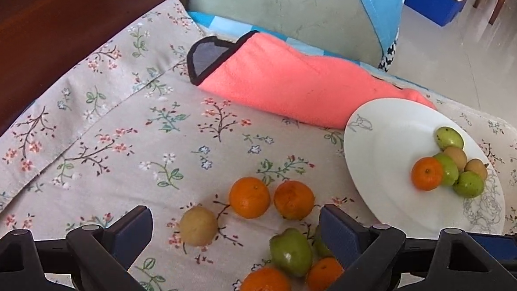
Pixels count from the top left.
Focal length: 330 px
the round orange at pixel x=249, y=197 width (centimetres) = 3.1
